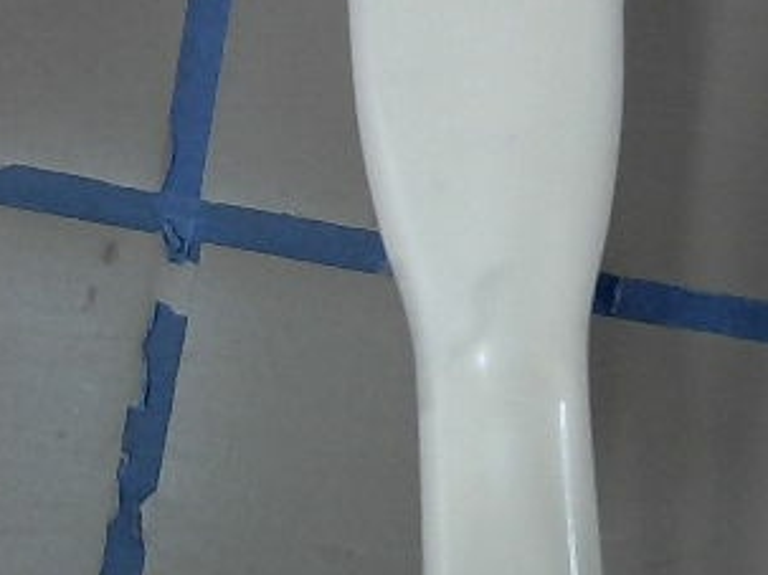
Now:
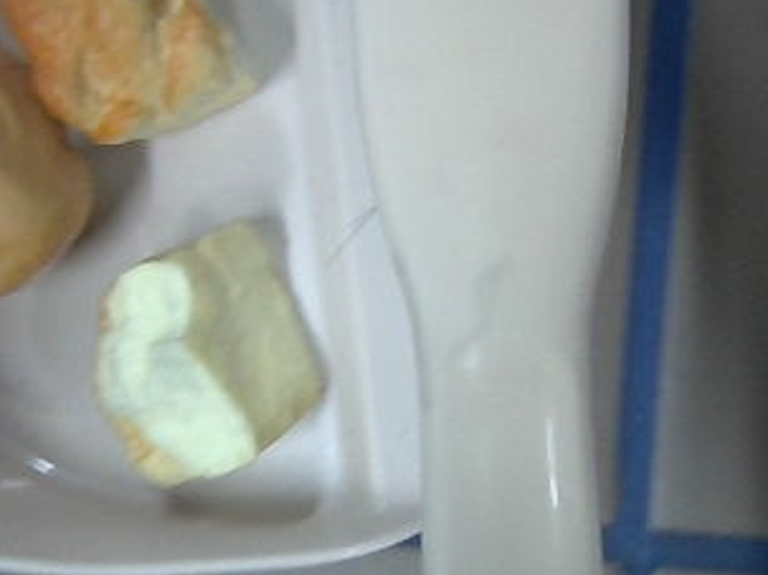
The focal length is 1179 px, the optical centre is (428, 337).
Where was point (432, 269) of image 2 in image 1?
moved
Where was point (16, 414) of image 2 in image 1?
out of view
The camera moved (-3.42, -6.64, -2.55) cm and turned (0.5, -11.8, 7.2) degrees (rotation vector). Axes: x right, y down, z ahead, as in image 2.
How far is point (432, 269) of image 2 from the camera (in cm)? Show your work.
Same point in image 1: it moved, so can't triangulate
Estimated depth ~ 16.1 cm
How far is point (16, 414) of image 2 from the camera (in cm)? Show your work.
Same point in image 1: out of view, so can't triangulate
Estimated depth ~ 32.9 cm
